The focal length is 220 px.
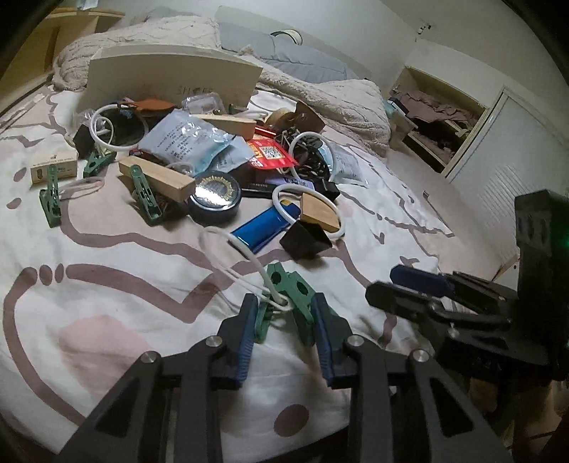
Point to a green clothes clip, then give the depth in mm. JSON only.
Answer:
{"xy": [290, 291], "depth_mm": 130}

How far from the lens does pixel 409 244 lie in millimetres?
272

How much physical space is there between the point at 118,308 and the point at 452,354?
168 mm

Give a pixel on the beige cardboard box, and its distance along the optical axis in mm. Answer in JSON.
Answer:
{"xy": [170, 74], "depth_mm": 219}

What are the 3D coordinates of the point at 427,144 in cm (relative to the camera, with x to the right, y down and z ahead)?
(101.3, -69.5, 116.2)

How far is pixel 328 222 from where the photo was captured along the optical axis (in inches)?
8.64

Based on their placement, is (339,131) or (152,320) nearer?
(152,320)

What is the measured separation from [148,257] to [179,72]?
0.293 metres

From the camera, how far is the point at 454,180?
97.0 cm

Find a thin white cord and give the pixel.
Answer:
(231, 265)

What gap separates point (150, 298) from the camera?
3.99 inches

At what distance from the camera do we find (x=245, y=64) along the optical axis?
27.9cm

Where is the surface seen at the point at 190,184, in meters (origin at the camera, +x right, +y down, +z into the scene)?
(-0.066, -0.043, 0.143)

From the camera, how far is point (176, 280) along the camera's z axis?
11.7 centimetres

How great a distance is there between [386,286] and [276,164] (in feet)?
0.569

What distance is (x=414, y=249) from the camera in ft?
0.878

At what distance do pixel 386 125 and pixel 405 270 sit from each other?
64.5 cm

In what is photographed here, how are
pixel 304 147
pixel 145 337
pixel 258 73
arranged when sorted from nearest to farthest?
pixel 145 337 < pixel 304 147 < pixel 258 73

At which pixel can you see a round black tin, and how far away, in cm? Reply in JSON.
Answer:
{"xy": [214, 199], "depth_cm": 16.8}

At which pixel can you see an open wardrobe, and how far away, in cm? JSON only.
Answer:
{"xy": [436, 120], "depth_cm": 100.2}

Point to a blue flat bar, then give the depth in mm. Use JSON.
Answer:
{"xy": [263, 227], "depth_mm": 177}

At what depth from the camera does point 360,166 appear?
0.425 m

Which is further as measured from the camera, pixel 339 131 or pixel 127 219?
pixel 339 131
